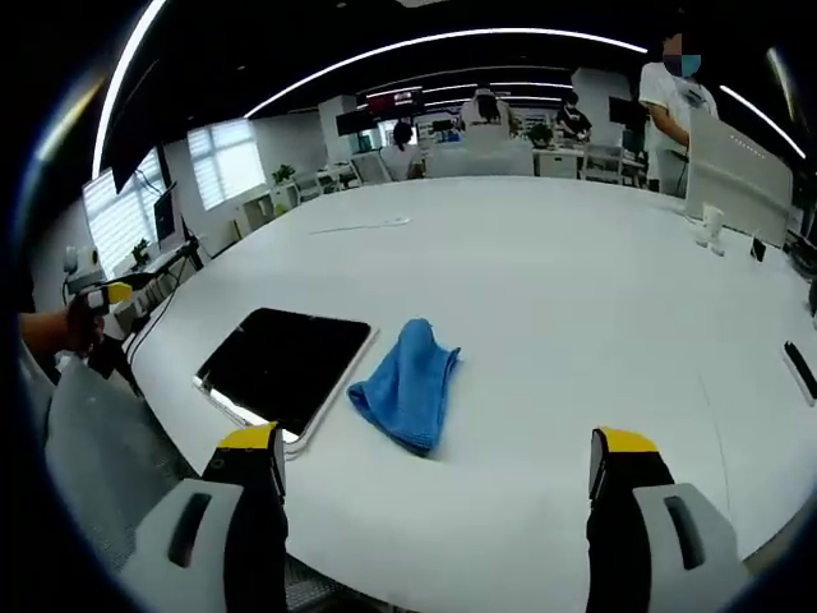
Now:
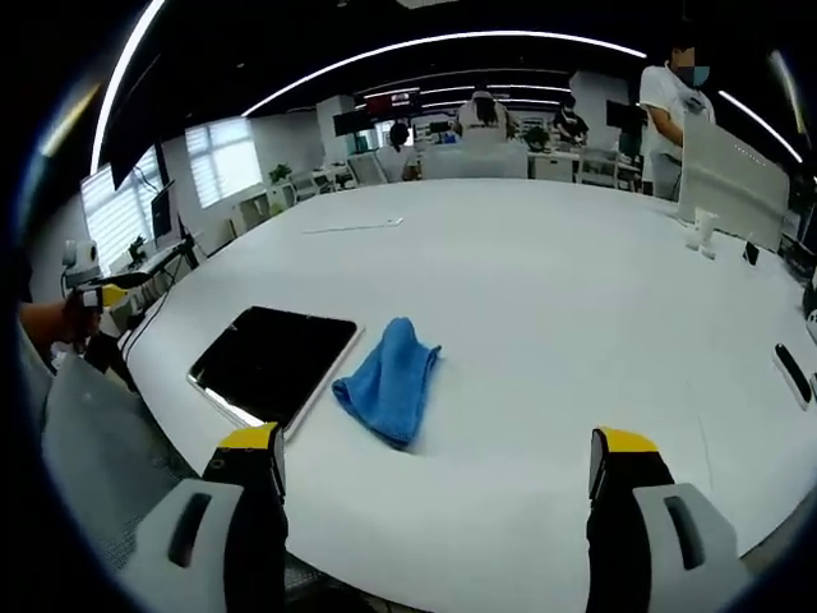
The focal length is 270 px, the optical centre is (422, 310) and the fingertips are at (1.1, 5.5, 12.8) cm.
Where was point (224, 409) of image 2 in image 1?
[230, 412]
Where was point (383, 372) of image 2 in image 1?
[401, 376]
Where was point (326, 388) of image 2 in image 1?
[341, 393]
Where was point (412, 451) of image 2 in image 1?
[434, 457]
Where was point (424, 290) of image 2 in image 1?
[437, 290]
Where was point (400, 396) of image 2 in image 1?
[420, 401]
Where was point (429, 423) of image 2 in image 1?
[450, 428]
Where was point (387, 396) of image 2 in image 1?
[407, 401]
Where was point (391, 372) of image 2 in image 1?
[410, 376]
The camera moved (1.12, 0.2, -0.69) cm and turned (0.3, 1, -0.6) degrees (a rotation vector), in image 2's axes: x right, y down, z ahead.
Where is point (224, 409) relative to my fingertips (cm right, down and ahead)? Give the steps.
Match in image 1: (230, 412)
Lens distortion: too large to triangulate
Depth by eye: about 21.0 cm
Right of the camera: about -20.7 cm
Down from the camera: about 10.3 cm
Offset = (right, down, depth) - fingertips = (-20.7, 10.3, 21.0) - (1.1, 5.5, 12.8) = (-21.8, 4.8, 8.2) cm
Would closing now pinch that exact spot? no
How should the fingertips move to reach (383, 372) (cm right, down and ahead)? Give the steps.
Match in image 1: (401, 376)
Lens distortion: small
Without the rotation = (401, 376) rotated by (-0.3, -1, 0.6) degrees = (396, 377)
Parallax in x = 396 - 383 = 13 px
Pixels from centre = 396 - 422 = -26 px
Depth = (focal length * move right - pixels from centre * move ahead) / parallax = (270 * 1.12 - (-26) * (-0.69)) / 13 = (302.4 - 17.94) / 13 = 284.46 / 13 = 21.9 cm
Right of the camera: about -3.3 cm
Down from the camera: about 5.1 cm
Offset = (right, down, depth) - fingertips = (-3.3, 5.1, 21.9) - (1.1, 5.5, 12.8) = (-4.4, -0.4, 9.1) cm
Would closing now pinch that exact spot? no
